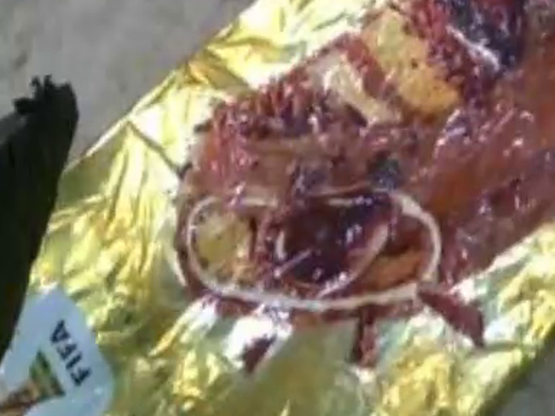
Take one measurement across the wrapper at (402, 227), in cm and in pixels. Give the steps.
Physical size ≈ 8.5 cm
Opposite edges: (195, 54), (543, 346)
Apparent size = √((543 − 195)² + (346 − 54)²) = 454 px
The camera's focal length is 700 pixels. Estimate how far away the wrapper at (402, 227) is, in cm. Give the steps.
Distance = focal length × physical size ÷ apparent size = 700 × 8.5 ÷ 454 = 13.1 cm
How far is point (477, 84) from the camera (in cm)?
13.6
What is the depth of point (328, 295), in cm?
12.9
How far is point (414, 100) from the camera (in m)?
0.138
